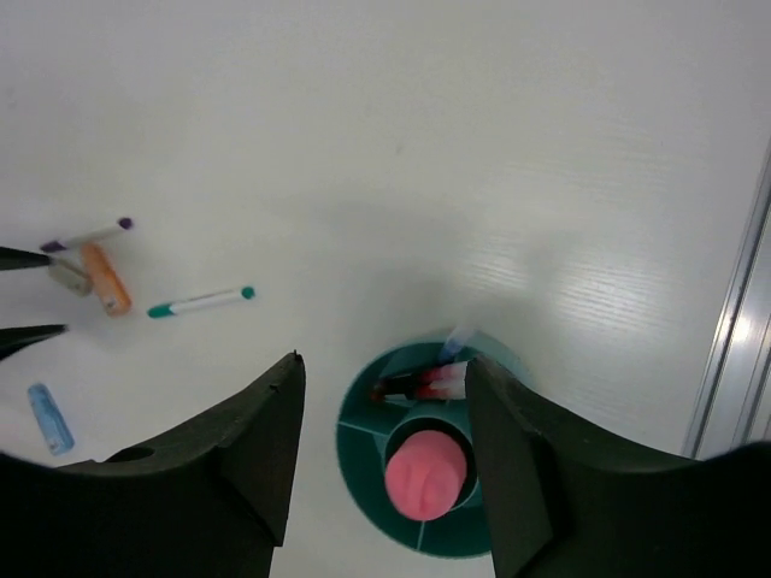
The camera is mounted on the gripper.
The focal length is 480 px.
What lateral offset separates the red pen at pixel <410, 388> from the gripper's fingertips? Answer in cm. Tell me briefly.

Close to 1.5 cm to the right.

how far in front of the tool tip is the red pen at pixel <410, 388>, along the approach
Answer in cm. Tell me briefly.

That'd be 9.0 cm.

